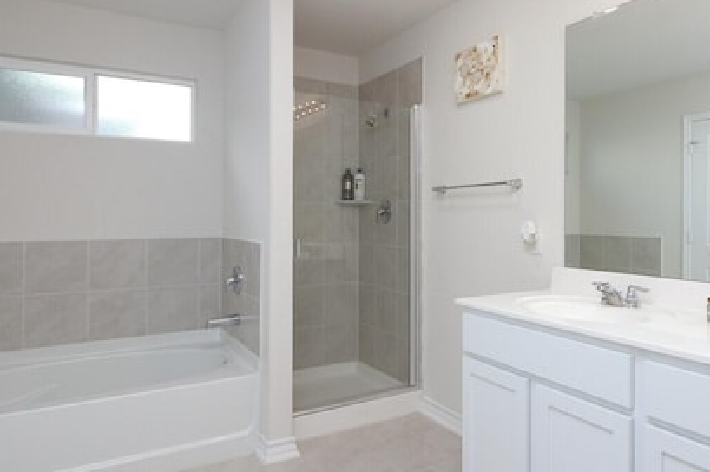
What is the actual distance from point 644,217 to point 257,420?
2.18 m

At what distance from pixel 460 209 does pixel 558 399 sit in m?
1.51

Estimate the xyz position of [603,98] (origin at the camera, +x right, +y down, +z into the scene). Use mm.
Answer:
(1066, -592, 2066)

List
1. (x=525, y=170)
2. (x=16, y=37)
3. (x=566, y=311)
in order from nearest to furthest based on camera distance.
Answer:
(x=566, y=311) → (x=525, y=170) → (x=16, y=37)

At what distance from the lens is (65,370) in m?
3.17

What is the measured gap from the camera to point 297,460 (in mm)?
2700

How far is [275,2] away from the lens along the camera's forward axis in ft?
8.75

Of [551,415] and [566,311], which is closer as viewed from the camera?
[551,415]

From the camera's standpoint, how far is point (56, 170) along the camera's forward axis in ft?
10.6

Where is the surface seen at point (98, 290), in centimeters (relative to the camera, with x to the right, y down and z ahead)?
(-154, 33, 335)

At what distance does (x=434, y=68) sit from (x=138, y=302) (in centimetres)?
237

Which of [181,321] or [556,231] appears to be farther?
[181,321]

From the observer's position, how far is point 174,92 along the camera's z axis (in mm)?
3552

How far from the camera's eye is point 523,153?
8.04ft

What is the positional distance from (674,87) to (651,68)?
14 cm

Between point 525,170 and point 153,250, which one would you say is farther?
point 153,250

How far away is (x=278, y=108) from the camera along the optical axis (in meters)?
2.69

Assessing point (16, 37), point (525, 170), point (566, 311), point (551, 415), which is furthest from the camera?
point (16, 37)

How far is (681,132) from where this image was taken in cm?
178

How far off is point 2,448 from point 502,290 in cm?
235

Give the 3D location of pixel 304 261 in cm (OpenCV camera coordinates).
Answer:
(-31, 16, 347)

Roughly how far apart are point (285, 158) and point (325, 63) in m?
1.49

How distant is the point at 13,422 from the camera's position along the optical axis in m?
2.43
